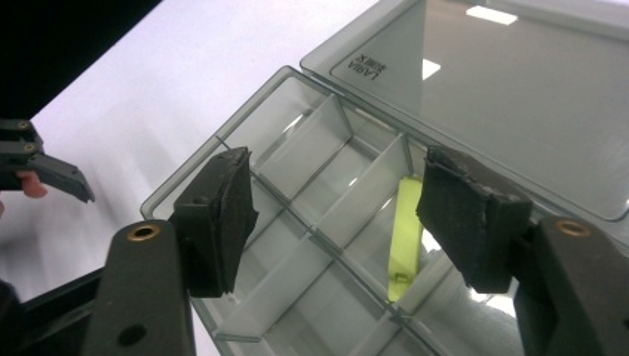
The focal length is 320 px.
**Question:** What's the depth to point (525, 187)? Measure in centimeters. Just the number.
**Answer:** 16.1

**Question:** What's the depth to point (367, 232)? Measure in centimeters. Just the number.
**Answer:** 18.0

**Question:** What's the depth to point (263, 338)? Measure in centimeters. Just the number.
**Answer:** 17.4

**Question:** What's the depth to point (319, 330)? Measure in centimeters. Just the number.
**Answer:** 16.5

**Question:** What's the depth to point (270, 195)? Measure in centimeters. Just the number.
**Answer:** 19.1

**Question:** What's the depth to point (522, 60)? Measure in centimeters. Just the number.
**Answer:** 19.5

